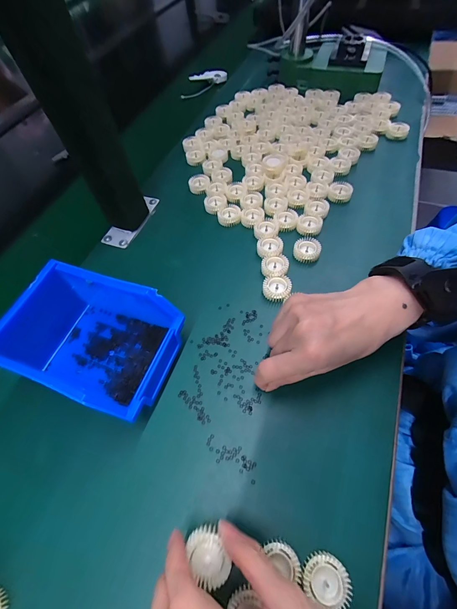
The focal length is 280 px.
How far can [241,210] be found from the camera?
1.265ft

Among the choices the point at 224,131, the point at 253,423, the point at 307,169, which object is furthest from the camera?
the point at 224,131

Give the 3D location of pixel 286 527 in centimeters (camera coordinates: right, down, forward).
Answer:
(4.4, 17.1, 21.8)

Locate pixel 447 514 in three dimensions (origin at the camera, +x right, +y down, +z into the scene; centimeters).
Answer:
(14.6, 14.1, 19.0)

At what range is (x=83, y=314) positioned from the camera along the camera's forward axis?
325mm

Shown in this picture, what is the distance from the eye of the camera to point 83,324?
319mm

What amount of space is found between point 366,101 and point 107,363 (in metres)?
0.594

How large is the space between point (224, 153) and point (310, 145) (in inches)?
5.37

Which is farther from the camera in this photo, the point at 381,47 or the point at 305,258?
the point at 381,47

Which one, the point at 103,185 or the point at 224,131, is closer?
the point at 103,185

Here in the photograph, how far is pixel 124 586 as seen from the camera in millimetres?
216

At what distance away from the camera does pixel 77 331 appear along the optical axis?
31.6 cm

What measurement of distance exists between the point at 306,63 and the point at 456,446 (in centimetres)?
65.3

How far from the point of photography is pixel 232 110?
519 mm

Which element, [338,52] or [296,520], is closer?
[296,520]

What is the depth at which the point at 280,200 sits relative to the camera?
1.282 ft

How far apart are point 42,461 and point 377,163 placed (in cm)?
56.3

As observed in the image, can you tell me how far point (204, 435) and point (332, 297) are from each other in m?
0.166

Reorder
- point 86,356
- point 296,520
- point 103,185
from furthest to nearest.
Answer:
point 103,185
point 86,356
point 296,520

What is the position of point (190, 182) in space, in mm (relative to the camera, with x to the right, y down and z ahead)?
(-56, -179, 418)

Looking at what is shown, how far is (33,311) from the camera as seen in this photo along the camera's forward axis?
0.275 metres

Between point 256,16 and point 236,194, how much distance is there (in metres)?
0.561

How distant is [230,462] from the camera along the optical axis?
243 millimetres
